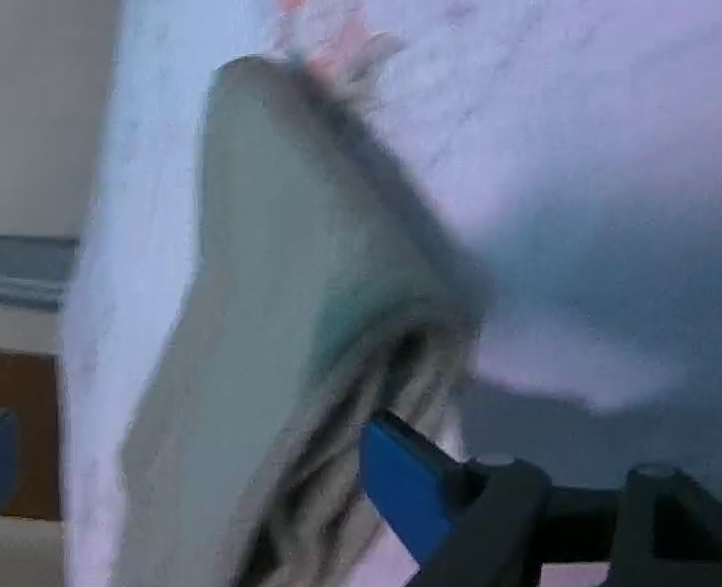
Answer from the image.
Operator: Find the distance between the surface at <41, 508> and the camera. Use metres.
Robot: 2.551 m.
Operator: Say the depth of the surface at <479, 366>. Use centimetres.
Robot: 15.6 cm.
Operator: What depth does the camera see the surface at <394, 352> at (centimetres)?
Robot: 16.9 cm.
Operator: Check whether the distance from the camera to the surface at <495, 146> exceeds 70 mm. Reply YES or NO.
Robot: YES.
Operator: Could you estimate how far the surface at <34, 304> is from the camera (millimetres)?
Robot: 1902 mm.
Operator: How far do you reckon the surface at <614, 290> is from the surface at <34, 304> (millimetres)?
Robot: 2010 mm.
